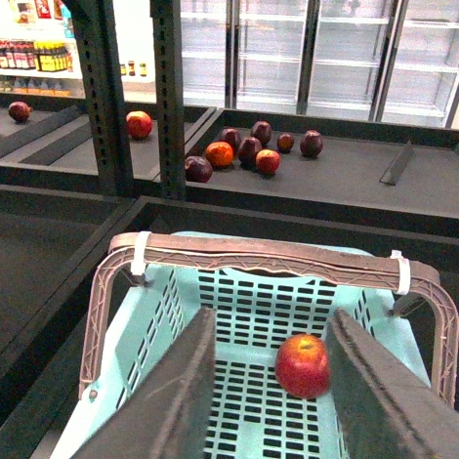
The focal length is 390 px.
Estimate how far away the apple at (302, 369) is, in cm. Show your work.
Real size ≈ 8.5 cm
Endpoints: (302, 333), (302, 398)
Size in the image = 398 - 333 = 65 px
Distance = focal length · real size / size in the image = 390 · 8.5 / 65 = 51.0 cm
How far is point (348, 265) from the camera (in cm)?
30.3
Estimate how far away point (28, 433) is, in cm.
46.8
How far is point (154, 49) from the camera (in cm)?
73.1
